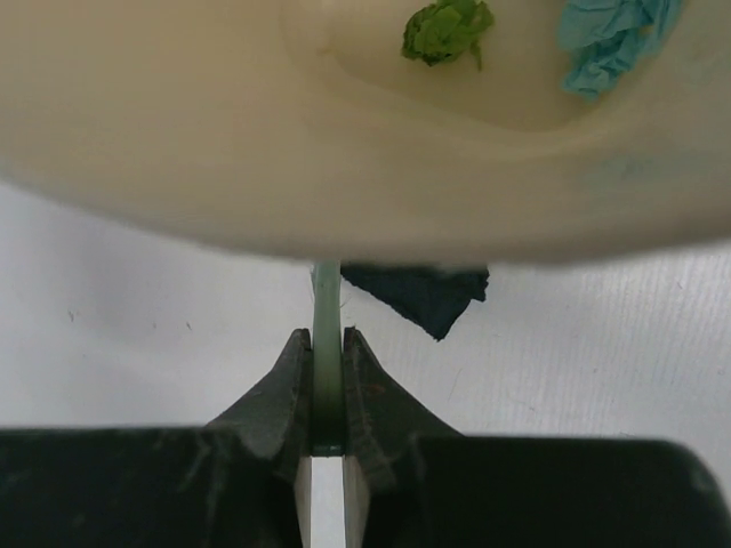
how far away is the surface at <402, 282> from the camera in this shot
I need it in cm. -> 29 cm.
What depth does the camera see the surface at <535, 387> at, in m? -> About 0.28 m.
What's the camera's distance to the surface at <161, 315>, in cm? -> I'd say 37 cm.
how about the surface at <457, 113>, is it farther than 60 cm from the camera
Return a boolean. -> false
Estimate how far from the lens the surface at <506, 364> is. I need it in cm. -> Depth: 29 cm.
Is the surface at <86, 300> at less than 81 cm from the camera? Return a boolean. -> true
